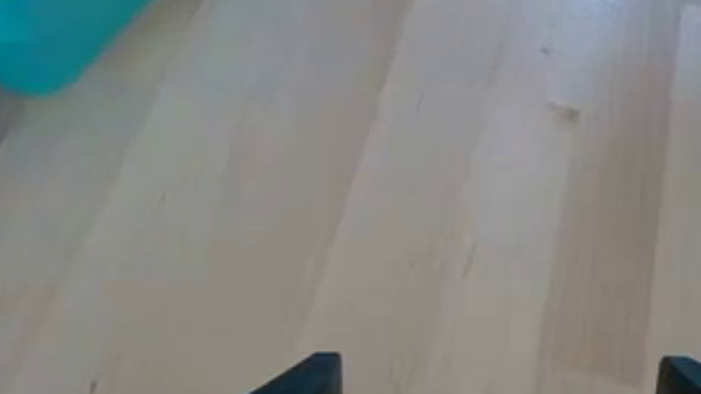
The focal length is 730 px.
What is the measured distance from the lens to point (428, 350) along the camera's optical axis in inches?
11.36

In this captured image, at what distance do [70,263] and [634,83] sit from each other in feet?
0.915

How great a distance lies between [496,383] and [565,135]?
0.430ft

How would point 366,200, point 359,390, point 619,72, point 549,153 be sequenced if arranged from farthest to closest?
point 619,72 → point 549,153 → point 366,200 → point 359,390

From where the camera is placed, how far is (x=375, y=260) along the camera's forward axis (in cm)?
30.5

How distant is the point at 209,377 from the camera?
0.907ft

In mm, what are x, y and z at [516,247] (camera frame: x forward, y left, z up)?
(315, -74, -22)

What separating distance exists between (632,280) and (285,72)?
185 mm

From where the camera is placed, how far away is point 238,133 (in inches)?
12.96

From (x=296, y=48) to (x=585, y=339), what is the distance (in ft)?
0.620

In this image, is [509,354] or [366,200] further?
[366,200]

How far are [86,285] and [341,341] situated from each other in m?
0.101

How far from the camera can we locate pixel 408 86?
0.351 m

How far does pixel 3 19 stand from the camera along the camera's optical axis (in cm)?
27.2

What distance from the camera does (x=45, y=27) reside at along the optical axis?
0.291 m

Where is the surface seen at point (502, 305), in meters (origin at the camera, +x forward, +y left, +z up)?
(0.301, -0.065, -0.046)

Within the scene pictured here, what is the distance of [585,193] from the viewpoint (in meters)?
0.332

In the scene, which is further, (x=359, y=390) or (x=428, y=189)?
(x=428, y=189)

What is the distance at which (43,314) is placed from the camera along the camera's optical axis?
0.283 meters

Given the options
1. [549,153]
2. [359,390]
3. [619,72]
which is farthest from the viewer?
[619,72]

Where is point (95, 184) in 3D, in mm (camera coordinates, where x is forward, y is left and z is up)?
(310, 103, 4)

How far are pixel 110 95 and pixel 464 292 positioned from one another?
175 mm

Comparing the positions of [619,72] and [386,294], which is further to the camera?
[619,72]
